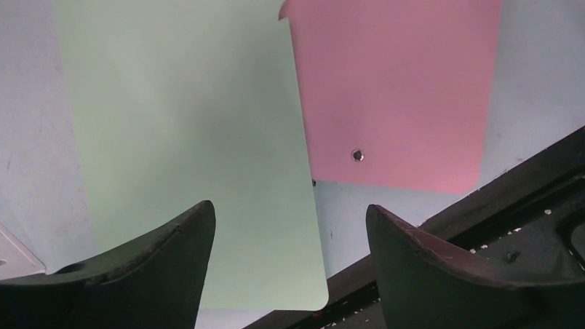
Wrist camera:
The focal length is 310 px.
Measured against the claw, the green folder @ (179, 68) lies left.
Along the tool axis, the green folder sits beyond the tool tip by 0.137 m.
